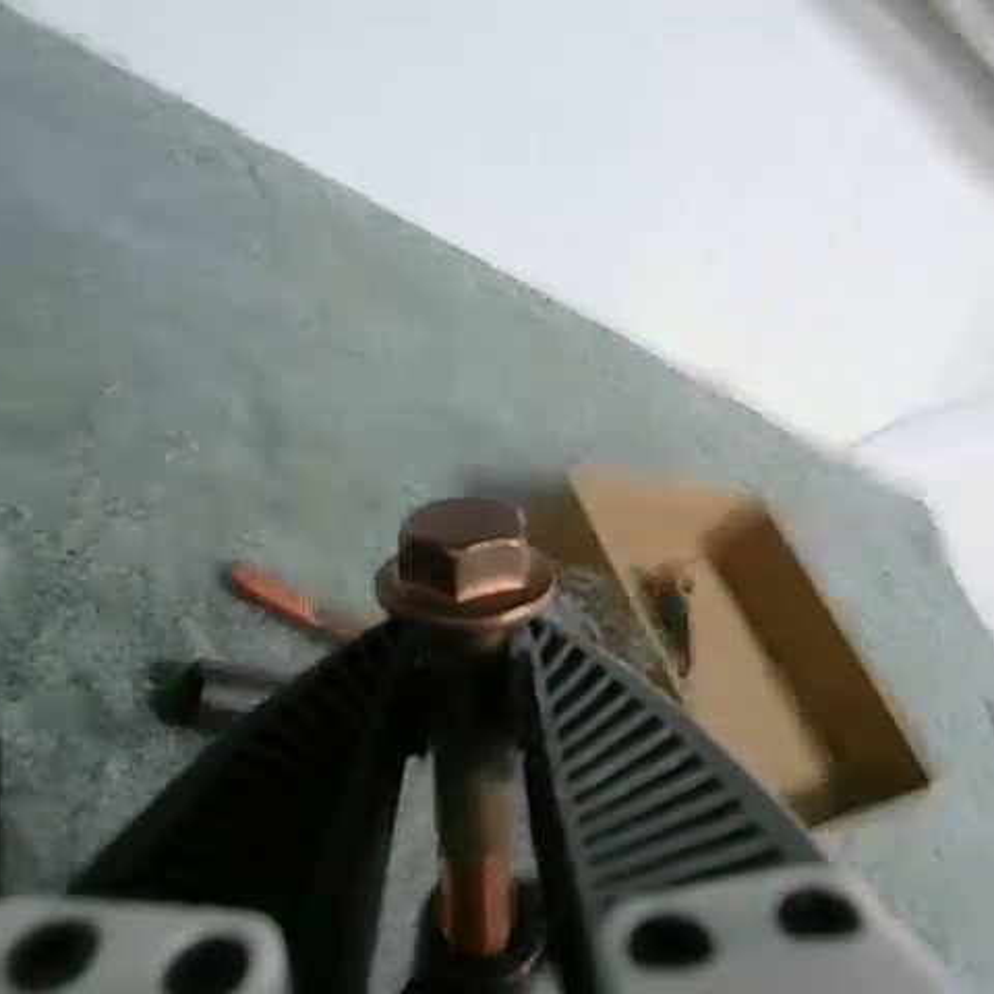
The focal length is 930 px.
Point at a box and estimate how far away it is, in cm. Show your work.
Position in the image: (779, 688)
Edge pixels: (597, 466), (895, 795)
Apparent size = sqrt((895 - 597)^2 + (795 - 466)^2) = 444 px
Real size: about 19.7 cm
Distance from the camera = focal length * real size / apparent size = 930 * 19.7 / 444 = 41.3 cm
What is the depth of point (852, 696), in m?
0.421
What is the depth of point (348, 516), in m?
0.322
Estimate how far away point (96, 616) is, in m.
0.242
